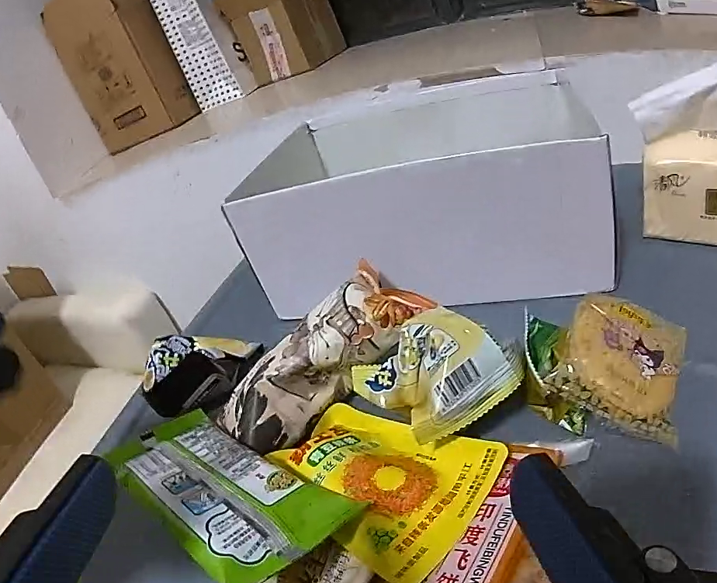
Operator: Based on this photo, what's the distance between the spot at [164, 65] and the spot at [165, 308]?
Options: 104.9 cm | 50.3 cm
Robot: 50.3 cm
Operator: Based on this photo, what's the distance between the spot at [615, 127] and the spot at [67, 571]?
Options: 55.3 cm | 11.4 cm | 5.2 cm | 25.2 cm
Robot: 55.3 cm
Operator: Based on this photo, what's the distance between the spot at [560, 305] and the spot at [65, 104]?
Options: 190.6 cm | 102.5 cm
Robot: 102.5 cm
Operator: The spot at [165, 308] is it farther from camera than the spot at [615, 127]?
Options: Yes | No
Robot: Yes
Operator: What's the distance from my viewpoint to the spot at [462, 216]?
Options: 15.1 cm | 31.6 cm | 7.2 cm
Robot: 31.6 cm
